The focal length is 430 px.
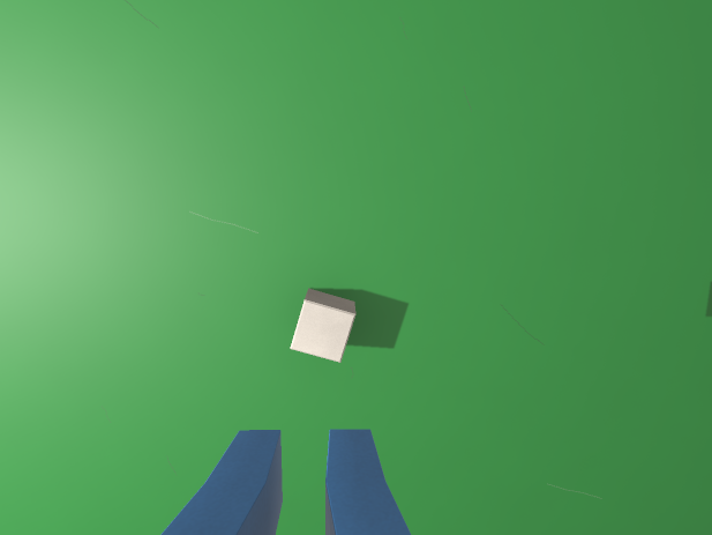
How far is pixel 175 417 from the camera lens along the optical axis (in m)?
0.307

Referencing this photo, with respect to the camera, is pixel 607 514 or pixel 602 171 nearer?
pixel 602 171

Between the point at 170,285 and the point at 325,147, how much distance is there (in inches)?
5.48

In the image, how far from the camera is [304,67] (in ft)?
0.884

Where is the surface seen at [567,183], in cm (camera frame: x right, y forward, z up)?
(14.2, 28.7, 5.6)

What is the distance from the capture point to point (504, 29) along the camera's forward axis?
26.9 centimetres

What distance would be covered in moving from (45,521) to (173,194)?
0.260m

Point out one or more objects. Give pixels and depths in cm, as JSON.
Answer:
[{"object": "cube", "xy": [323, 325], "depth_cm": 26.4}]

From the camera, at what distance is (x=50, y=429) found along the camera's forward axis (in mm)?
305

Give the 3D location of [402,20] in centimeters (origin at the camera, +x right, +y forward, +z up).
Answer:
(2.9, 26.6, 15.3)

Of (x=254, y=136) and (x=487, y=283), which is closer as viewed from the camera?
(x=254, y=136)

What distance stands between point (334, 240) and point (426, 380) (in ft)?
0.394

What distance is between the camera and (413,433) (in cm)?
31.5

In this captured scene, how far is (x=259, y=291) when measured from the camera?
293mm

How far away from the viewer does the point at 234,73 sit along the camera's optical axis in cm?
26.9

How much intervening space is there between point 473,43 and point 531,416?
0.261 meters

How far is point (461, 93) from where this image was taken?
275 millimetres

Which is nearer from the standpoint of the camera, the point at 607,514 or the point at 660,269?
the point at 660,269
